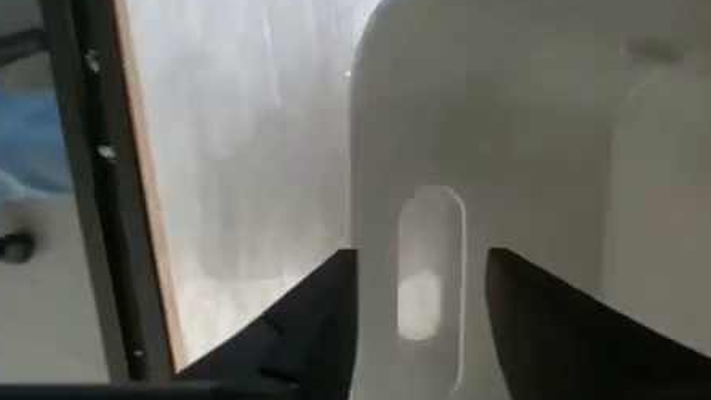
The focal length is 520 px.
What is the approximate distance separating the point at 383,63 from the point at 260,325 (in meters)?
0.090

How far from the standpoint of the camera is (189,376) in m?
0.062

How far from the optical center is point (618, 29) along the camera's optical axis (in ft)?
0.460

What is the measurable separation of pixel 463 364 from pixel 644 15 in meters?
0.111

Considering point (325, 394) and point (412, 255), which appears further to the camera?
point (412, 255)

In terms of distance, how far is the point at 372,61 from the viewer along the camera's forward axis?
14.3 centimetres

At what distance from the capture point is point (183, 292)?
15.3 centimetres

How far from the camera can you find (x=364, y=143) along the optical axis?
14.5cm

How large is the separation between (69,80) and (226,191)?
5.2 centimetres

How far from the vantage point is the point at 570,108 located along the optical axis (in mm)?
144

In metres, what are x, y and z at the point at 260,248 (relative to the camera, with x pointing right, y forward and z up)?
(-0.027, 0.150, -0.014)

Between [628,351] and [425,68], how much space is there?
97 mm

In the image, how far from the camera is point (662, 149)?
0.473 ft

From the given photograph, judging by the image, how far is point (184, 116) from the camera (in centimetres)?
14.7

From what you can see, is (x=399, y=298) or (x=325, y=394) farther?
(x=399, y=298)

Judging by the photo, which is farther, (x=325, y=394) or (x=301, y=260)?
(x=301, y=260)

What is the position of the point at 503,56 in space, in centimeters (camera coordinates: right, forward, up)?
(4.1, 14.3, 4.0)

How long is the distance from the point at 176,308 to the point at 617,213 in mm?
129

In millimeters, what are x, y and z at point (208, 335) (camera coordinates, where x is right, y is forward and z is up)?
(-42, 154, -39)

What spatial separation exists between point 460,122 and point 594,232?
5.0 centimetres

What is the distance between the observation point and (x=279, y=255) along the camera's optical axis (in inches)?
5.91
